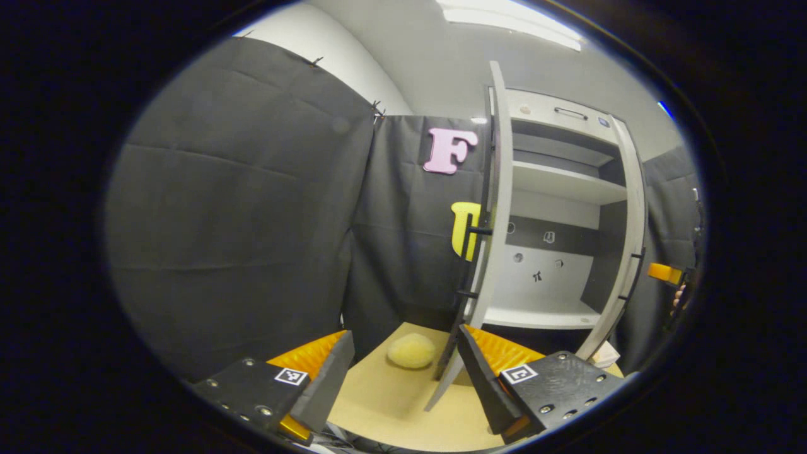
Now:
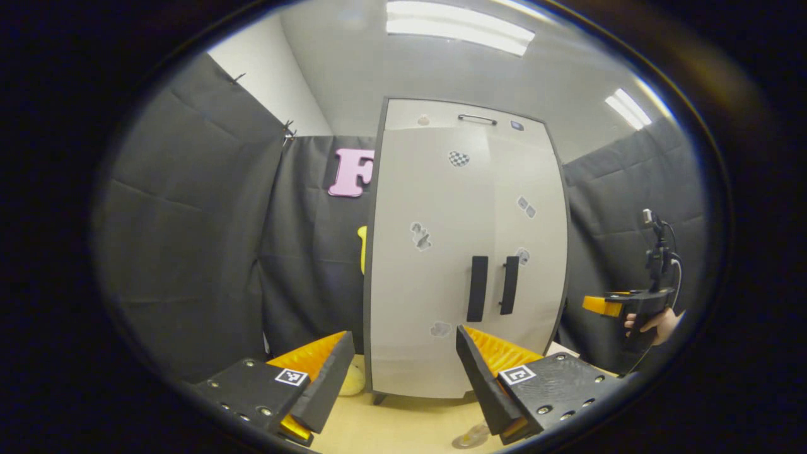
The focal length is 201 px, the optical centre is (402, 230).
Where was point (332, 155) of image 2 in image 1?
[425, 134]
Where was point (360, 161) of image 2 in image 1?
[454, 141]
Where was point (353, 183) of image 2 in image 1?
[447, 160]
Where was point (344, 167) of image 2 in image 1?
[438, 145]
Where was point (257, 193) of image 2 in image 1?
[353, 166]
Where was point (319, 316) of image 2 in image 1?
[404, 285]
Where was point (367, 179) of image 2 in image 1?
[461, 158]
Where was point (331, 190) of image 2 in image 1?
[426, 166]
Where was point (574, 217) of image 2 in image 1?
[649, 218]
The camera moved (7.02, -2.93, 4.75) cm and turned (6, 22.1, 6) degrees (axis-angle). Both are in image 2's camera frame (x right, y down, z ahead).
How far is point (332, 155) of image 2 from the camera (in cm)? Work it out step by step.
Same point in image 1: (425, 134)
Lens distortion: too large to triangulate
Depth ~ 105.0 cm
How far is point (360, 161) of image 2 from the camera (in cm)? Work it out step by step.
Same point in image 1: (454, 141)
Lens distortion: too large to triangulate
Depth ~ 106.5 cm
